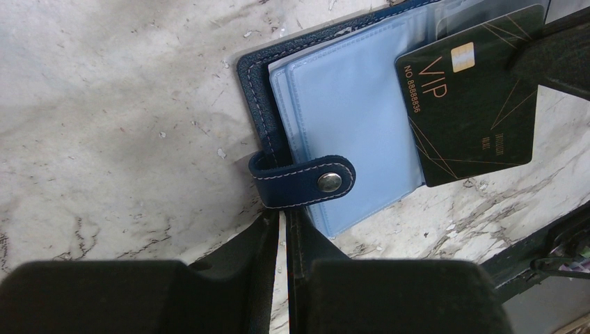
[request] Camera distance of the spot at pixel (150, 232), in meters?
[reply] The depth is 0.131 m.
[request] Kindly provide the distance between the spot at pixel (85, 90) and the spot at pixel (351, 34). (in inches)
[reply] The distance is about 3.7 in.
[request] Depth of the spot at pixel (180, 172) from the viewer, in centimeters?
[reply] The spot at pixel (180, 172) sits about 12.2 cm away.
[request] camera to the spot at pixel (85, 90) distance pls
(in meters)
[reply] Approximately 0.095 m.
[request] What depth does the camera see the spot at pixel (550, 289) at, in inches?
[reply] That's 16.8 in.
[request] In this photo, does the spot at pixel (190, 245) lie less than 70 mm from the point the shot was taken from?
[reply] no
